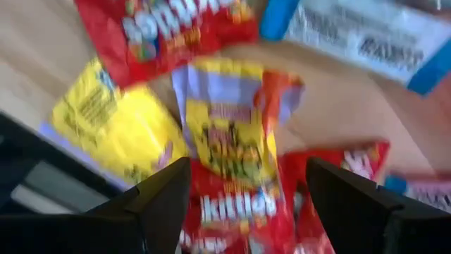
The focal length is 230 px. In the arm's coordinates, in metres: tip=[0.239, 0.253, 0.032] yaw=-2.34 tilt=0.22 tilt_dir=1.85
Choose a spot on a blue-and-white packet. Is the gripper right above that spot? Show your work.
Blue-and-white packet: at (366, 32)
Going straight down, the gripper lands at: (252, 152)
Offset right in the image ≈ 0.048 m
Offset up in the image ≈ 0.056 m
Image right, in the arm's axes = (cos(yaw), sin(yaw)) = (cos(-2.34), sin(-2.34)) = (-0.696, -0.718)
Image up, in the arm's axes = (-sin(yaw), cos(yaw)) = (0.718, -0.696)
Move = offset right × image right + offset up × image up = 0.048 × (-0.696, -0.718) + 0.056 × (0.718, -0.696) = (0.007, -0.073) m
Goal = tip + move = (0.239, 0.253) + (0.007, -0.073) = (0.246, 0.180) m
Length of the move = √(0.007² + (-0.073)²) = 0.073 m
Lined up (within 0.02 m)? 0.073 ≥ 0.02, so no
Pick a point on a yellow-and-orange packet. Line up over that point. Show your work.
Yellow-and-orange packet: at (229, 134)
Going straight down, the gripper lands at: (252, 152)
Offset right in the image ≈ -0.012 m
Offset up in the image ≈ 0.007 m
Image right, in the arm's axes = (cos(yaw), sin(yaw)) = (cos(-2.34), sin(-2.34)) = (-0.696, -0.718)
Image up, in the arm's axes = (-sin(yaw), cos(yaw)) = (0.718, -0.696)
Move = offset right × image right + offset up × image up = -0.012 × (-0.696, -0.718) + 0.007 × (0.718, -0.696) = (0.013, 0.004) m
Goal = tip + move = (0.239, 0.253) + (0.013, 0.004) = (0.252, 0.257) m
Length of the move = √(0.013² + 0.004²) = 0.014 m
Lined up already (within 0.02 m)? 0.014 < 0.02, so yes
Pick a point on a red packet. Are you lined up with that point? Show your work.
Red packet: at (239, 212)
Going straight down, the gripper lands at: (252, 152)
Offset right in the image ≈ -0.005 m
Offset up in the image ≈ -0.051 m
Image right, in the arm's axes = (cos(yaw), sin(yaw)) = (cos(-2.34), sin(-2.34)) = (-0.696, -0.718)
Image up, in the arm's axes = (-sin(yaw), cos(yaw)) = (0.718, -0.696)
Move = offset right × image right + offset up × image up = -0.005 × (-0.696, -0.718) + (-0.051) × (0.718, -0.696) = (-0.033, 0.039) m
Goal = tip + move = (0.239, 0.253) + (-0.033, 0.039) = (0.206, 0.292) m
Length of the move = √((-0.033)² + 0.039²) = 0.051 m
Lined up (within 0.02 m)? 0.051 ≥ 0.02, so no
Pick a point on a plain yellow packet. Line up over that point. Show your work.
Plain yellow packet: at (116, 130)
Going straight down, the gripper lands at: (252, 152)
Offset right in the image ≈ -0.079 m
Offset up in the image ≈ 0.001 m
Image right, in the arm's axes = (cos(yaw), sin(yaw)) = (cos(-2.34), sin(-2.34)) = (-0.696, -0.718)
Image up, in the arm's axes = (-sin(yaw), cos(yaw)) = (0.718, -0.696)
Move = offset right × image right + offset up × image up = -0.079 × (-0.696, -0.718) + 0.001 × (0.718, -0.696) = (0.056, 0.056) m
Goal = tip + move = (0.239, 0.253) + (0.056, 0.056) = (0.295, 0.309) m
Length of the move = √(0.056² + 0.056²) = 0.079 m
Lined up already (within 0.02 m)? 0.079 ≥ 0.02, so no
